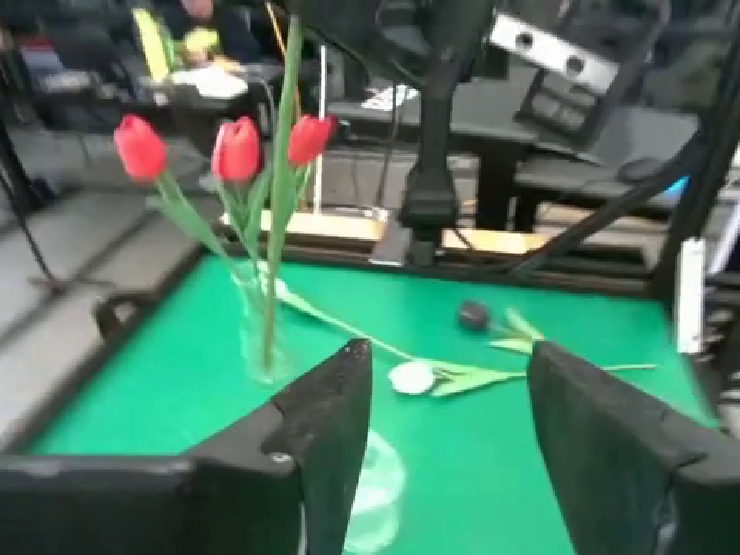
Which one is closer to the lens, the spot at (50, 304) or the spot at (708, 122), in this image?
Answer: The spot at (708, 122).
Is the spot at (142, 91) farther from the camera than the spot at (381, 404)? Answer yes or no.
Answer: Yes.
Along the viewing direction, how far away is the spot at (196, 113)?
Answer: 1.95 m.
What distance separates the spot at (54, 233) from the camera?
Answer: 2.60 m.
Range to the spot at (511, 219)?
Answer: 1.02 m.
